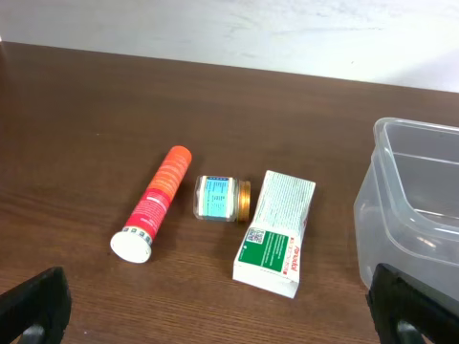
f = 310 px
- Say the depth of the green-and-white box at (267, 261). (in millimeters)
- approx. 242 mm
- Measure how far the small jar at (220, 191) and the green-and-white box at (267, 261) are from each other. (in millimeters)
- approx. 76 mm
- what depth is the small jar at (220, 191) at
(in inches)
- approx. 11.2 in
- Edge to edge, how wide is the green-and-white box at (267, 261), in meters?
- approx. 0.044 m
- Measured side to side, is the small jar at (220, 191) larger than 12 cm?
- no
